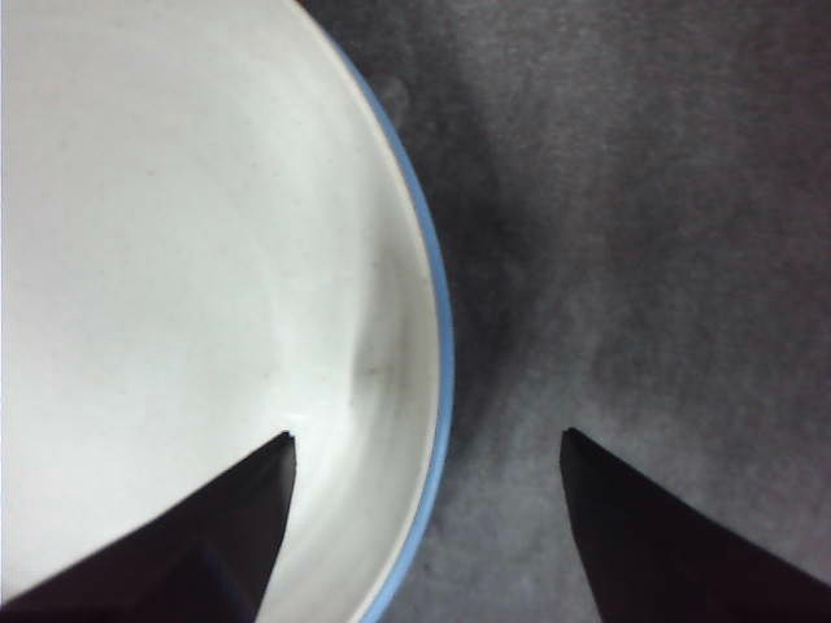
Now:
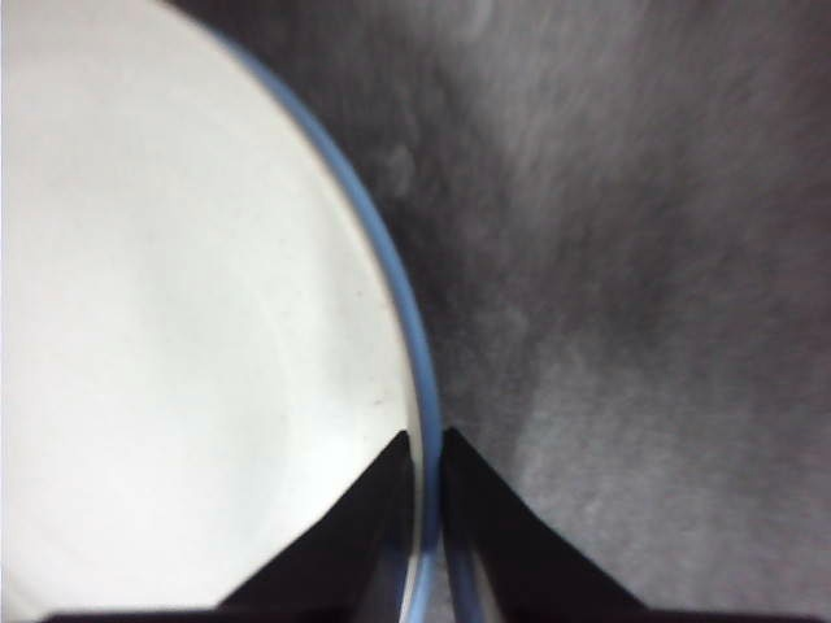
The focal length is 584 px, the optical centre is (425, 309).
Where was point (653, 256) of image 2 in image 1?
[662, 208]
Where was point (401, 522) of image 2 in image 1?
on the gripper
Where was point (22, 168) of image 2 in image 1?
out of view
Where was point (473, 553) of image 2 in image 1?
on the gripper
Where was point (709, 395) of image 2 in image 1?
[711, 356]
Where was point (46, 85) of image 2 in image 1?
out of view
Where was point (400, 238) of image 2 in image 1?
hidden
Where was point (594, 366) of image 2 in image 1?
[593, 324]
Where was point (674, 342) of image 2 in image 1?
[678, 300]
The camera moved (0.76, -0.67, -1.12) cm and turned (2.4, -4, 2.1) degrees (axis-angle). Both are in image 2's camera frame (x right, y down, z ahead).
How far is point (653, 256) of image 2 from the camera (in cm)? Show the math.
Same point in image 1: (662, 208)
Lens distortion: small
Without the rotation = (662, 208) rotated by (-2.4, 4, -2.1) degrees = (706, 221)
Disparity in x = 706 − 653 = 53 px
Pixels from centre = 706 − 425 = 281 px
Depth = (focal length × move right − pixels from centre × move ahead) ÷ disparity = (584 × 0.76 − 281 × (-1.12)) ÷ 53 = (443.84 − (-314.72)) ÷ 53 = 758.56 ÷ 53 = 14.3 cm
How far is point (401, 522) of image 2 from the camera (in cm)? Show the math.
Same point in image 1: it moves with the camera, so can't triangulate
Depth ≈ 9.7 cm
